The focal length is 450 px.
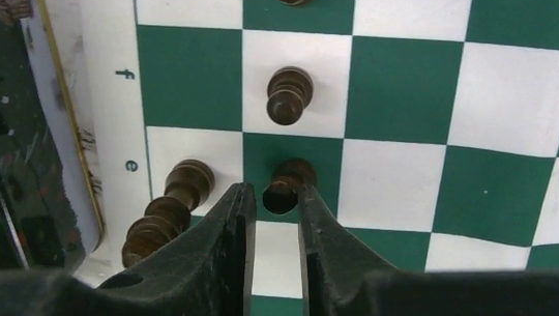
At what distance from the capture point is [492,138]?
157 mm

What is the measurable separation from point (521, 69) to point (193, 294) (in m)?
0.13

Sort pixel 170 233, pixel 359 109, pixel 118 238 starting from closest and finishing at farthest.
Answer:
pixel 170 233 → pixel 359 109 → pixel 118 238

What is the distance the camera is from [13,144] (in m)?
0.14

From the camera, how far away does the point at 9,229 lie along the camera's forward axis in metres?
0.14

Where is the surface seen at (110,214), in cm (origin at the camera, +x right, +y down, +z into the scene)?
(-6.9, 2.3, 18.7)

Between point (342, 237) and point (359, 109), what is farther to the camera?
point (359, 109)

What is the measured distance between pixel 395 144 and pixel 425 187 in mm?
21

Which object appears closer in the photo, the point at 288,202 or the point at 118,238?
the point at 288,202

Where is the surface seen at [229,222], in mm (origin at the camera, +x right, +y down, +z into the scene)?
(-12, 15, 108)

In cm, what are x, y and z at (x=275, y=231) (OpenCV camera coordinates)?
(-0.1, 2.9, 18.2)

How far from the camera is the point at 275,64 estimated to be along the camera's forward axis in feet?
0.51

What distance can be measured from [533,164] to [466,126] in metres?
0.03

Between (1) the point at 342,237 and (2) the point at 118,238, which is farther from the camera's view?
(2) the point at 118,238

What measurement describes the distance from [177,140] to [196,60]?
32 mm

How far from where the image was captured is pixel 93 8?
6.03 inches

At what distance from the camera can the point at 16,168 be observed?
0.464ft

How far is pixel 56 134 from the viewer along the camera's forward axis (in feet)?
0.54

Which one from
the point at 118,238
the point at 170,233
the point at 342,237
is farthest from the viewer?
the point at 118,238

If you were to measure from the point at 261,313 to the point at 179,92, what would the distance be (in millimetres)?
102

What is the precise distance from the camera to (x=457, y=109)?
15.4cm

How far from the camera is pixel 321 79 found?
0.510 ft

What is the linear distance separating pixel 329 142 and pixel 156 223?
0.07 metres
